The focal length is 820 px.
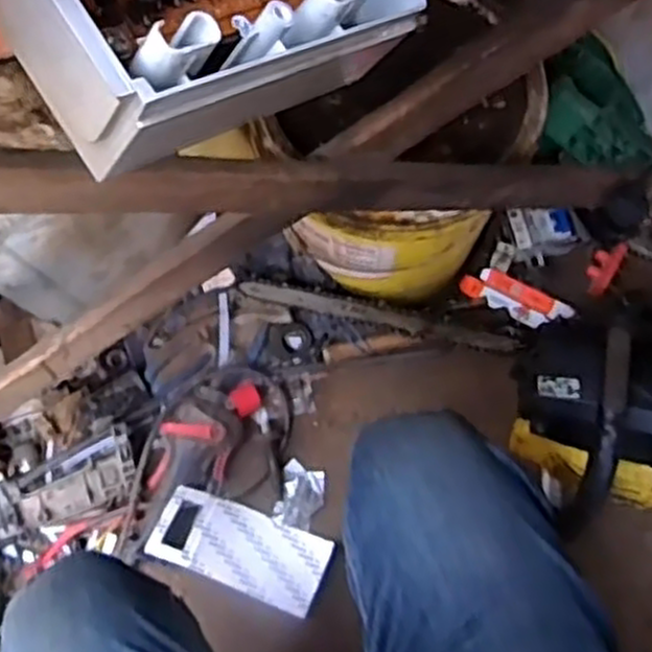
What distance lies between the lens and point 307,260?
94.1 cm

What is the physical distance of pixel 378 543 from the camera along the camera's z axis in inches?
25.14

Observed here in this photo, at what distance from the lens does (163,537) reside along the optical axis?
36.37 inches

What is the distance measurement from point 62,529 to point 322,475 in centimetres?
30.2

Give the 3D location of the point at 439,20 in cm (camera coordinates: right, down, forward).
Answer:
(11.4, -31.3, 80.9)

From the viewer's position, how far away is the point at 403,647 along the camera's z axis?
2.034 ft

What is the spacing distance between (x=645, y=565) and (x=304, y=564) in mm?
373

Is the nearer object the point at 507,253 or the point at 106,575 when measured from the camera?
the point at 106,575

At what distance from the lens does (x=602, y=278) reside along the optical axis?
1020 mm

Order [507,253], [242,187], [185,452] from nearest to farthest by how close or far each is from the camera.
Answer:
[242,187], [185,452], [507,253]

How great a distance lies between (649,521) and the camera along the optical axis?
96.1cm

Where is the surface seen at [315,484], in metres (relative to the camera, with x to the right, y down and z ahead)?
(-0.015, 0.177, 0.966)

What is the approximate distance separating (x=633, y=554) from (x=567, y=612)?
0.395 metres

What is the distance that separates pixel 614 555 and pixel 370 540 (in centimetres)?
42.4

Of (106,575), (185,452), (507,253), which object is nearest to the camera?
(106,575)

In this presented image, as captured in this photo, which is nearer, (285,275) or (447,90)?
(447,90)

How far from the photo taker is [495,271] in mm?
1037

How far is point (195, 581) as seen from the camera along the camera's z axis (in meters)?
0.935

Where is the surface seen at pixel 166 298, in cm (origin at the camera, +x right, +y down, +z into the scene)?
(-13.5, -2.6, 67.8)

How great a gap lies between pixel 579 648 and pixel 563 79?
2.087 ft

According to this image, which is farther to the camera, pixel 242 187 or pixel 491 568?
pixel 491 568

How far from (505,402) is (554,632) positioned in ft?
1.362

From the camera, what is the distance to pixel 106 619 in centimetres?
63.5
